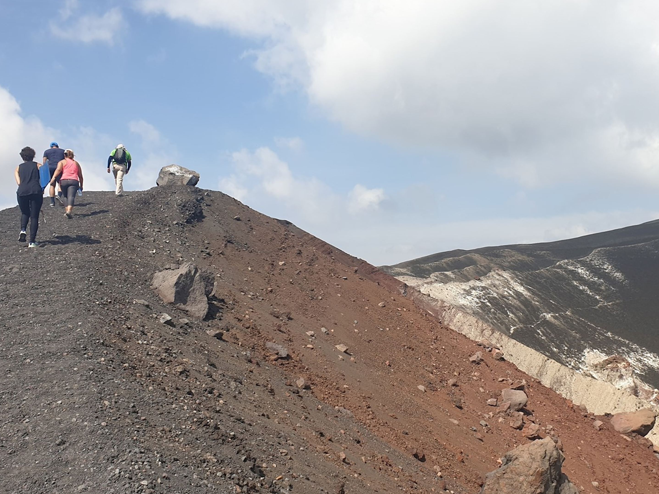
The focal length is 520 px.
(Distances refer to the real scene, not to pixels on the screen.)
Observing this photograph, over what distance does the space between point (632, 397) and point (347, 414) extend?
591 inches

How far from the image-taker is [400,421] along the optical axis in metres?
10.1

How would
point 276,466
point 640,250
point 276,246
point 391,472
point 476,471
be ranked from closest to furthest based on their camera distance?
point 276,466 < point 391,472 < point 476,471 < point 276,246 < point 640,250

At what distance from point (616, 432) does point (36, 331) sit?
15152 millimetres

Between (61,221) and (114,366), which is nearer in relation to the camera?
(114,366)

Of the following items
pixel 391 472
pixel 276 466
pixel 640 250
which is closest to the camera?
pixel 276 466

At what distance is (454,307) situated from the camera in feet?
75.8

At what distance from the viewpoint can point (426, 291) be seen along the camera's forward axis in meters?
26.5

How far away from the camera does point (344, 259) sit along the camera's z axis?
20259 mm

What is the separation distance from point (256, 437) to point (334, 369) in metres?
4.41

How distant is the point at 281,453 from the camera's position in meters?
6.37

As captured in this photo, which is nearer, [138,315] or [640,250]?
[138,315]

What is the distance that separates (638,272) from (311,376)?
3734 centimetres

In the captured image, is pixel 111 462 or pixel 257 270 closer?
pixel 111 462

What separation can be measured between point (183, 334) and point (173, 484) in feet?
13.0

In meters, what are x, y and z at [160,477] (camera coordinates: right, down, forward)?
(-1.56, 2.14, 4.84)

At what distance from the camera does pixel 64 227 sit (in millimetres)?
12818

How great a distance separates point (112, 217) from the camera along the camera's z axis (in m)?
13.6

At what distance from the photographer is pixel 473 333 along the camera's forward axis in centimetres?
2148

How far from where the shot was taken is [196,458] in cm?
534

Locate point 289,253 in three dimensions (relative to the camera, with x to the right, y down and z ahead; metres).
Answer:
(-1.23, 0.20, 16.03)

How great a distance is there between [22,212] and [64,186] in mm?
2405

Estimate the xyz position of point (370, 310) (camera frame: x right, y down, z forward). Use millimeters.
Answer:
(1160, 1808, 14756)
